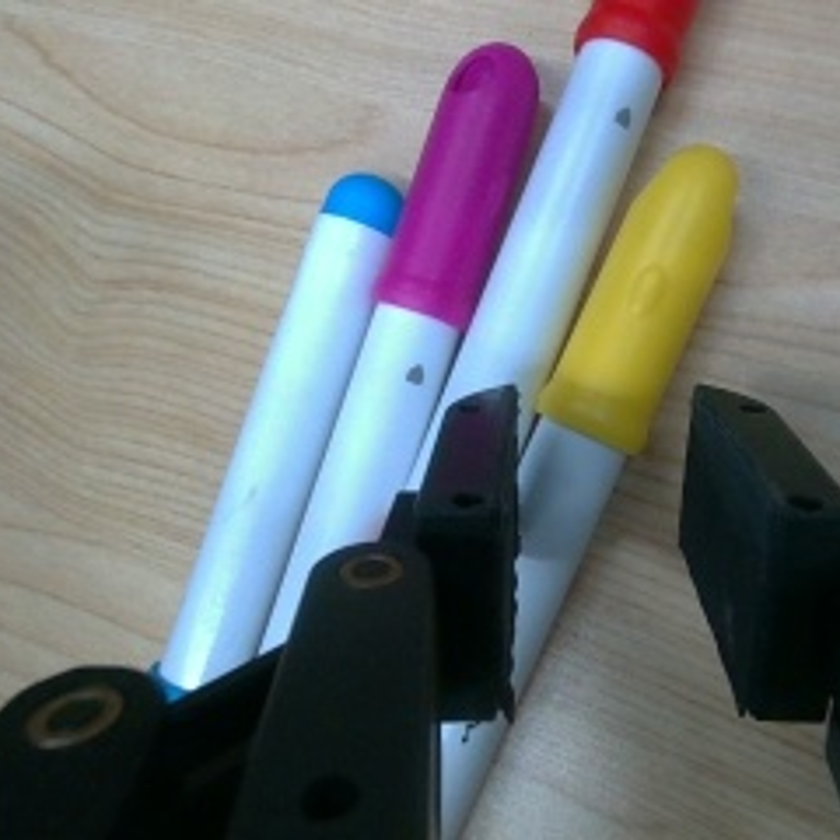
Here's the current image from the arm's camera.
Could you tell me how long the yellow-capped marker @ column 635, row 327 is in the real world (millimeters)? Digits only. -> 47
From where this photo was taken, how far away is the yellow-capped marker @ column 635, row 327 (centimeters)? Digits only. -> 11.1
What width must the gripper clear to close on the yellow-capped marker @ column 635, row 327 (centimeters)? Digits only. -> 1.6
